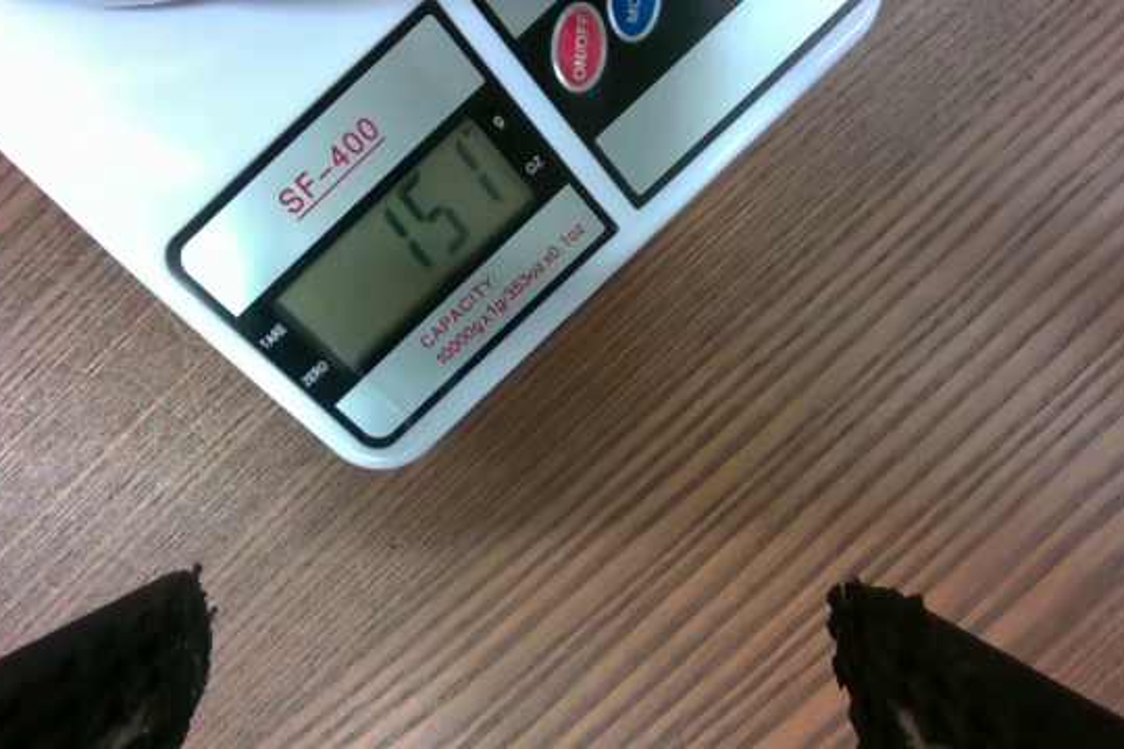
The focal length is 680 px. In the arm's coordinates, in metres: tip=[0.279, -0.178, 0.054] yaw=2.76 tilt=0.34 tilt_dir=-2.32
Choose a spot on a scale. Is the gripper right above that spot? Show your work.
Scale: at (373, 173)
Where the gripper would land: (501, 477)
Gap right in the picture ≈ -0.026 m
Gap up in the picture ≈ 0.066 m
Picture right, in the arm's axes = (cos(yaw), sin(yaw)) = (cos(2.76), sin(2.76)) = (-0.928, 0.372)
Picture up, in the arm's axes = (-sin(yaw), cos(yaw)) = (-0.372, -0.928)
Move = gap right * picture right + gap up * picture up = -0.026 * (-0.928, 0.372) + 0.066 * (-0.372, -0.928) = (0.000, -0.071) m
Goal = tip + move = (0.279, -0.178) + (0.000, -0.071) = (0.279, -0.249) m
Length of the move = sqrt(0.000^2 + (-0.071)^2) = 0.071 m
Lined up (within 0.02 m)? 0.071 >= 0.02, so no
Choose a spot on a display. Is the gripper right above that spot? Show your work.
Display: at (423, 229)
Where the gripper would land: (501, 477)
Gap right in the picture ≈ -0.017 m
Gap up in the picture ≈ 0.057 m
Picture right, in the arm's axes = (cos(yaw), sin(yaw)) = (cos(2.76), sin(2.76)) = (-0.928, 0.372)
Picture up, in the arm's axes = (-sin(yaw), cos(yaw)) = (-0.372, -0.928)
Move = gap right * picture right + gap up * picture up = -0.017 * (-0.928, 0.372) + 0.057 * (-0.372, -0.928) = (-0.005, -0.059) m
Goal = tip + move = (0.279, -0.178) + (-0.005, -0.059) = (0.274, -0.237) m
Length of the move = sqrt((-0.005)^2 + (-0.059)^2) = 0.059 m
Lined up (within 0.02 m)? 0.059 >= 0.02, so no
